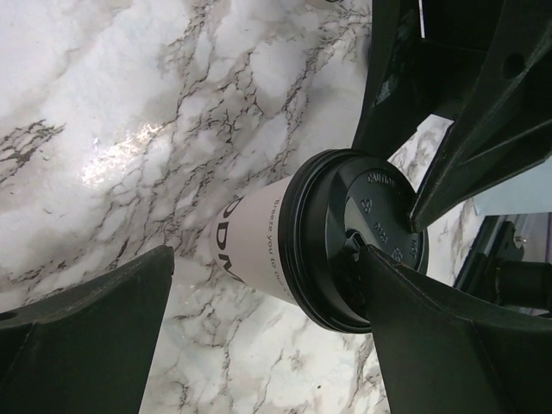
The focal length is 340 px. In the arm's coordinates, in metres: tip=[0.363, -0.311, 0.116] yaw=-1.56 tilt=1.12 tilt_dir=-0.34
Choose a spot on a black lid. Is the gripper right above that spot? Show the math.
Black lid: pixel (348, 200)
Where the gripper would land: (263, 253)
Gap right in the picture: about 0.026 m
Gap up in the picture: about 0.022 m
Picture right, in the arm's axes = (cos(yaw), sin(yaw)) = (cos(-1.56), sin(-1.56)) = (0.011, -1.000)
Picture up, in the arm's axes = (-sin(yaw), cos(yaw)) = (1.000, 0.011)
Move = gap right * picture right + gap up * picture up = 0.026 * (0.011, -1.000) + 0.022 * (1.000, 0.011) = (0.022, -0.026) m
Goal = tip + move = (0.363, -0.311) + (0.022, -0.026) = (0.385, -0.337) m
Length of the move = sqrt(0.022^2 + (-0.026)^2) = 0.034 m
Lined up (within 0.02 m)? 0.034 >= 0.02, so no
